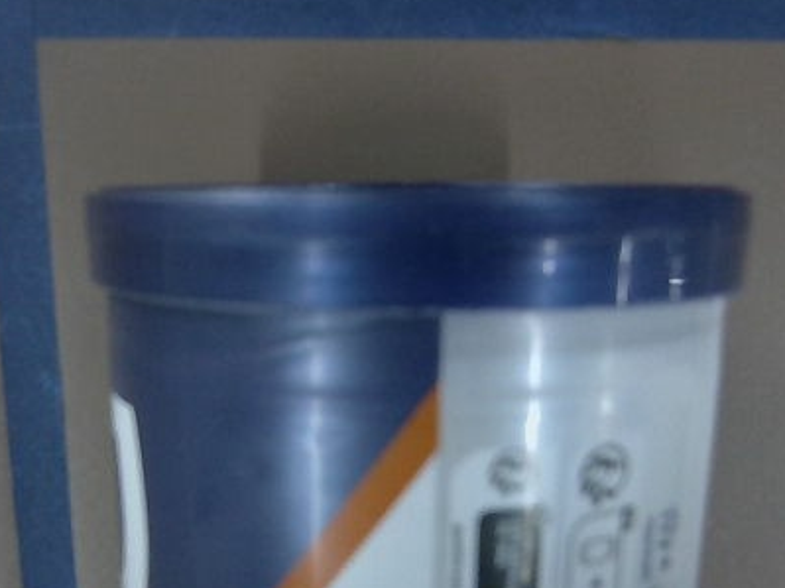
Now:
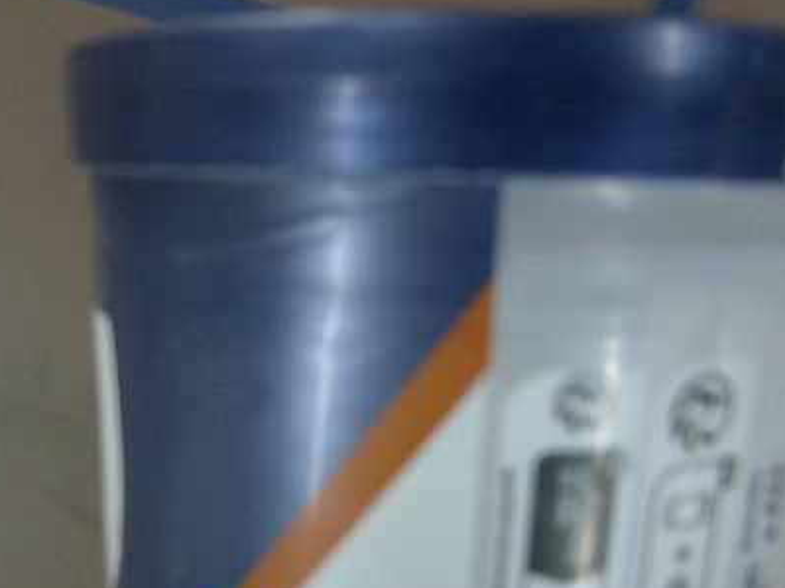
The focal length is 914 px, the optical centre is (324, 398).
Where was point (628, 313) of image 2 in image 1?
moved
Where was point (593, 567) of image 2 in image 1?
moved
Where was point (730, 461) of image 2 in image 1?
moved
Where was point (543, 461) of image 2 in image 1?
moved
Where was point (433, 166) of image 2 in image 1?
moved
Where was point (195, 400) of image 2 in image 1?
moved
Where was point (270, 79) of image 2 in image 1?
moved
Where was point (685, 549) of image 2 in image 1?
moved
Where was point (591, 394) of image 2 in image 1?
moved
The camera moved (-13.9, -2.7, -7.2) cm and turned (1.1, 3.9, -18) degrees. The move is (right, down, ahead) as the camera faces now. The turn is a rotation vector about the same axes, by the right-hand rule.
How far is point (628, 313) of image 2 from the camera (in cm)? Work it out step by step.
Same point in image 1: it moved, so can't triangulate
Depth ≈ 9.1 cm
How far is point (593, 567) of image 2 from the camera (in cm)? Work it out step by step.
Same point in image 1: it moved, so can't triangulate
Depth ≈ 9.8 cm
